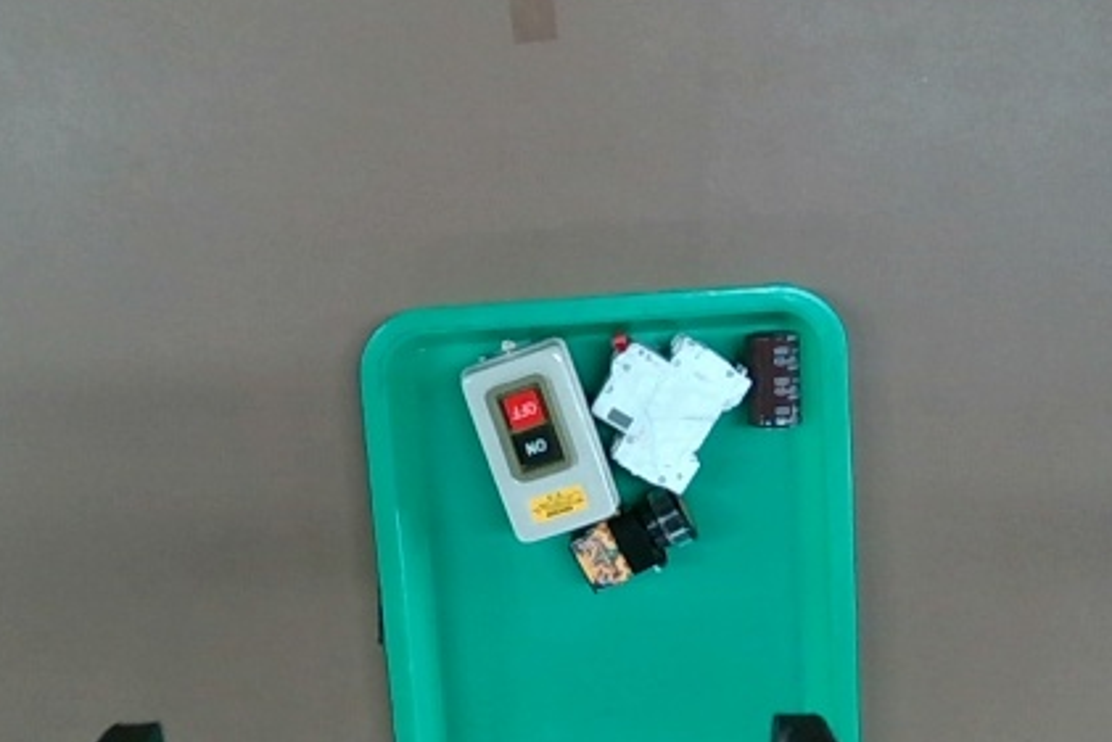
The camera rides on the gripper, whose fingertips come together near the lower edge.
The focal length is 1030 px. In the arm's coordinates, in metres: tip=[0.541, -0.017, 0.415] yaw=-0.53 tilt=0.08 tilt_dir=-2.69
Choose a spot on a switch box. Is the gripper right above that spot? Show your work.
Switch box: pixel (532, 447)
Spot straight below the gripper: (552, 359)
Error right in the image ≈ -0.011 m
Error up in the image ≈ -0.046 m
Image right, in the arm's axes = (cos(yaw), sin(yaw)) = (cos(-0.53), sin(-0.53)) = (0.863, -0.506)
Image up, in the arm's axes = (-sin(yaw), cos(yaw)) = (0.506, 0.863)
Move = error right × image right + error up × image up = -0.011 × (0.863, -0.506) + (-0.046) × (0.506, 0.863) = (-0.033, -0.034) m
New position = tip + move = (0.541, -0.017) + (-0.033, -0.034) = (0.508, -0.051) m
Distance to move = √((-0.033)² + (-0.034)²) = 0.047 m
Lined up (within 0.02 m)? 0.047 ≥ 0.02, so no
